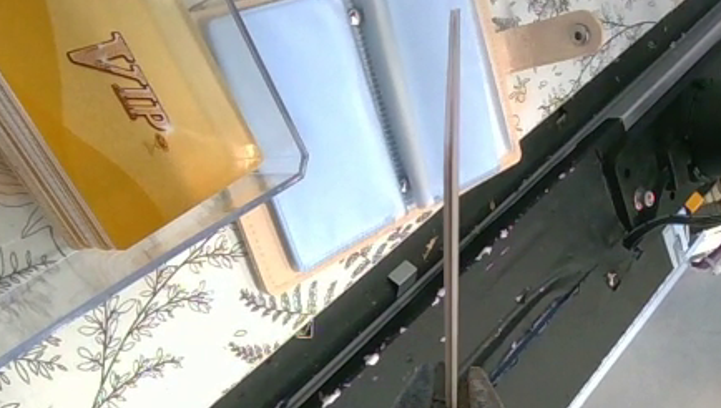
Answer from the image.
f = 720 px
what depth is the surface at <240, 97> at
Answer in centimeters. Seen from the camera, the surface at <240, 97> lies at a depth of 25.7 centimeters.
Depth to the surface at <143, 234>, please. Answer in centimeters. Measured from the camera, the surface at <143, 234> is 21.2 centimeters away.
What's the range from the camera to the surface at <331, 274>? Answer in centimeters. The depth of the surface at <331, 274> is 30.2 centimeters.
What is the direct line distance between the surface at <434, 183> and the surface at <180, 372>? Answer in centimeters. A straight line from the surface at <434, 183> to the surface at <180, 372> would be 13.4 centimeters long.
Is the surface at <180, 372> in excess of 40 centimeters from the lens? No
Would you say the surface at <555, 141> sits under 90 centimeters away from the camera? Yes
